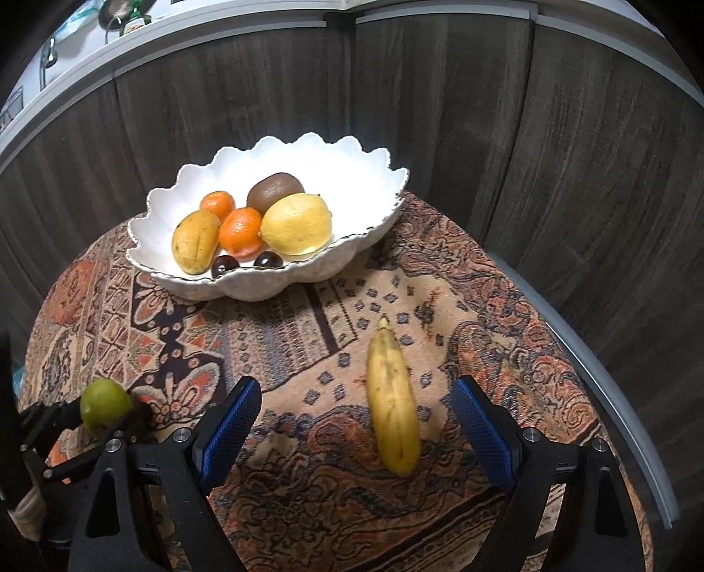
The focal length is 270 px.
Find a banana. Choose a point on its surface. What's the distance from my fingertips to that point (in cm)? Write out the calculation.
Where the fingertips would meet: pixel (358, 377), depth ≈ 12.9 cm
Banana: pixel (390, 392), depth ≈ 14.1 cm
Ahead = object depth − fingertip depth = 14.1 − 12.9 = 1.2 cm
Right of the fingertips ≈ 1.7 cm
Down from the fingertips ≈ 1.2 cm
Total distance = √(ahead² + right² + down²) = √(1.2² + 1.7² + 1.2²) = 2.4 cm
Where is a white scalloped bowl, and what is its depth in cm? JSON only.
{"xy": [357, 185], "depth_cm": 28.6}
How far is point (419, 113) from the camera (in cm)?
31.8
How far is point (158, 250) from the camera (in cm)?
21.2
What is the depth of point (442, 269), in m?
0.24
